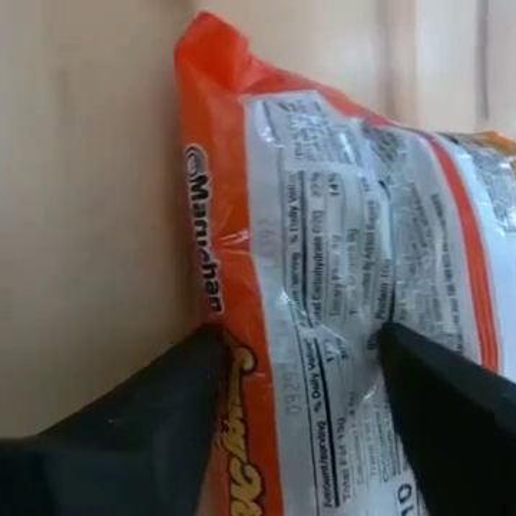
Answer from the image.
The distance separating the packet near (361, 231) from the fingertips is 0.03 m.
